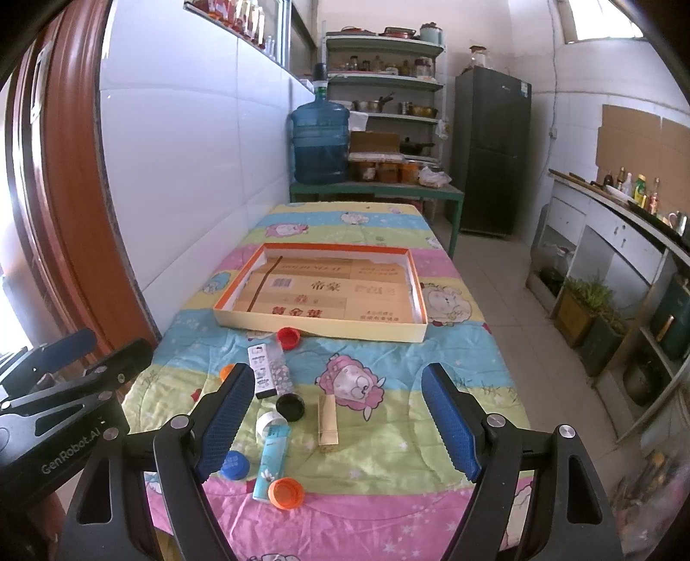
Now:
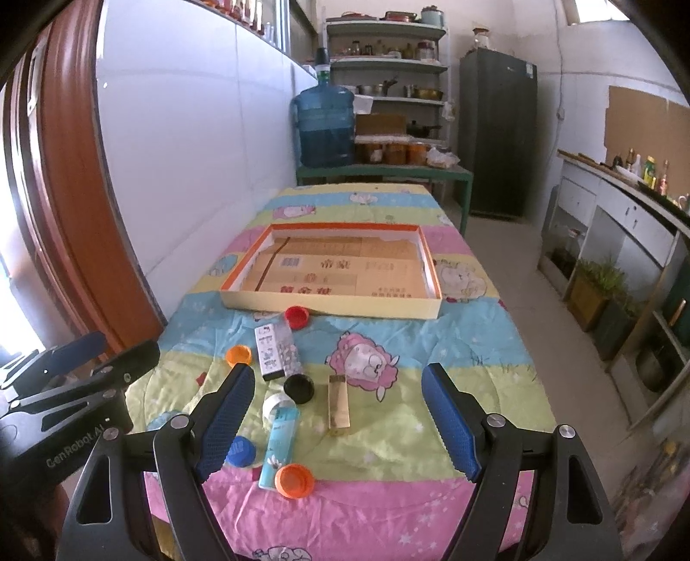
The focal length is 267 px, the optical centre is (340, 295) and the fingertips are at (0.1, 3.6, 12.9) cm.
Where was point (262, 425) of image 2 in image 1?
[256, 441]
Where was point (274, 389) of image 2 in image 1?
[266, 407]
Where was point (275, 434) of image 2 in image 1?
[267, 450]
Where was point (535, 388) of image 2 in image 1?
[516, 408]
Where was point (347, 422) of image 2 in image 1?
[336, 440]
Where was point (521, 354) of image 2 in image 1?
[503, 377]
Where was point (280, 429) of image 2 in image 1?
[272, 445]
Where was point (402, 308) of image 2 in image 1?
[389, 332]
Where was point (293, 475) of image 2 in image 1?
[285, 487]
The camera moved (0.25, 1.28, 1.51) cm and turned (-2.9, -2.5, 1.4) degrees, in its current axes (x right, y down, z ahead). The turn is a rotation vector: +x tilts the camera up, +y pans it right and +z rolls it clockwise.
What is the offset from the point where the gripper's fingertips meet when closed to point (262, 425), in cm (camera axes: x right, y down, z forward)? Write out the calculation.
In image 1: (256, 441)
Lens distortion: too large to triangulate
Depth by eye ≈ 22.6 cm
Right of the camera ≈ -7.4 cm
Down from the camera ≈ 12.5 cm
From the fingertips = (right, down, depth) − fingertips = (-7.4, 12.5, 22.6) − (0.1, 3.6, 12.9) = (-7.5, 8.9, 9.7) cm
Would the fingertips close on that exact spot? no
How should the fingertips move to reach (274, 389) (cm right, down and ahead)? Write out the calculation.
In image 1: (266, 407)
Lens distortion: small
Without the rotation = (266, 407) rotated by (2.9, 2.5, -1.4) degrees = (282, 392)
Disparity in x = 282 − 274 = 8 px, too small to triangulate
Depth by eye ≈ 26.0 cm
Right of the camera ≈ -6.9 cm
Down from the camera ≈ 9.9 cm
From the fingertips = (right, down, depth) − fingertips = (-6.9, 9.9, 26.0) − (0.1, 3.6, 12.9) = (-7.0, 6.3, 13.1) cm
Would the fingertips close on that exact spot? no
